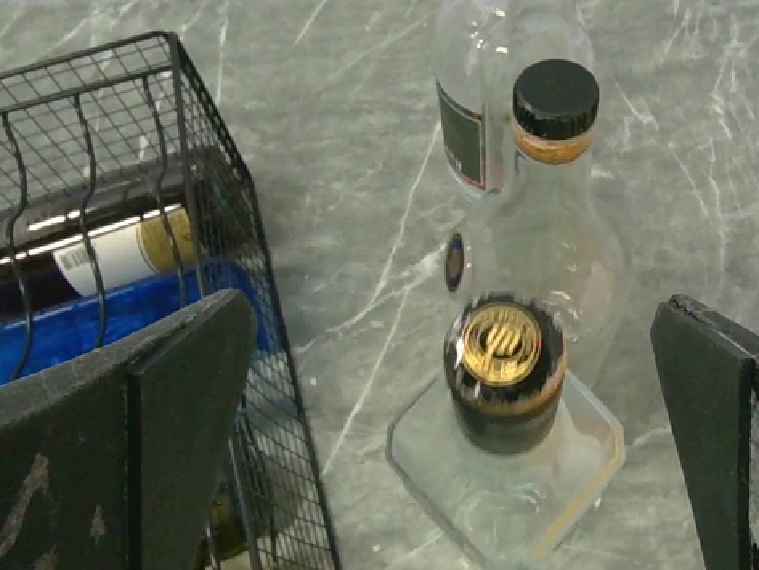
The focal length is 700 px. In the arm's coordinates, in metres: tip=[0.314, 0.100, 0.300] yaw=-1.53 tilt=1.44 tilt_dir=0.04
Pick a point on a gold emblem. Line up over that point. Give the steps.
Gold emblem: at (503, 331)
Spot straight below the gripper: (457, 343)
Gap right in the image: about 0.011 m
Gap up in the image: about 0.003 m
Image right, in the arm's axes = (cos(yaw), sin(yaw)) = (cos(-1.53), sin(-1.53)) = (0.041, -0.999)
Image up, in the arm's axes = (-sin(yaw), cos(yaw)) = (0.999, 0.041)
Move = gap right * image right + gap up * image up = 0.011 * (0.041, -0.999) + 0.003 * (0.999, 0.041) = (0.003, -0.011) m
Goal = tip + move = (0.314, 0.100) + (0.003, -0.011) = (0.317, 0.089) m
Length of the move = sqrt(0.003^2 + (-0.011)^2) = 0.011 m
Lined up before moving (within 0.02 m)? 0.011 < 0.02, so yes
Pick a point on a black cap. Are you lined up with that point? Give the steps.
Black cap: at (554, 85)
Spot straight below the gripper: (457, 343)
Gap right in the image: about 0.029 m
Gap up in the image: about 0.097 m
Image right, in the arm's axes = (cos(yaw), sin(yaw)) = (cos(-1.53), sin(-1.53)) = (0.041, -0.999)
Image up, in the arm's axes = (-sin(yaw), cos(yaw)) = (0.999, 0.041)
Move = gap right * image right + gap up * image up = 0.029 * (0.041, -0.999) + 0.097 * (0.999, 0.041) = (0.098, -0.025) m
Goal = tip + move = (0.314, 0.100) + (0.098, -0.025) = (0.412, 0.075) m
Length of the move = sqrt(0.098^2 + (-0.025)^2) = 0.101 m
Lined up (within 0.02 m)? 0.101 >= 0.02, so no
